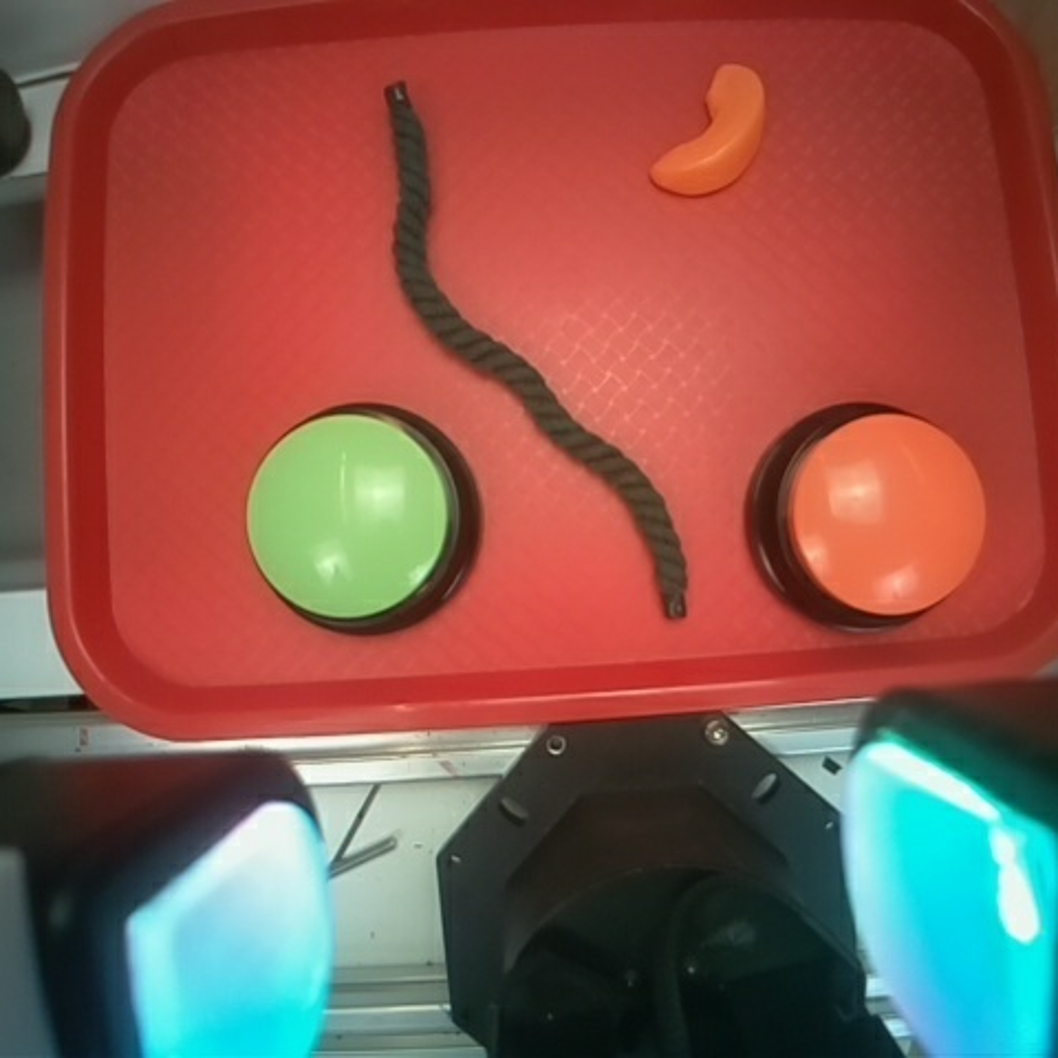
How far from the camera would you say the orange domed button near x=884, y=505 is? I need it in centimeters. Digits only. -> 24.7
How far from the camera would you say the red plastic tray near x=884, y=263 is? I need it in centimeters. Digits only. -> 29.2
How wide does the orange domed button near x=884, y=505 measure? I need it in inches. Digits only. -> 2.8
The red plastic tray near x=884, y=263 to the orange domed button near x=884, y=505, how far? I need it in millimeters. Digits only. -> 113
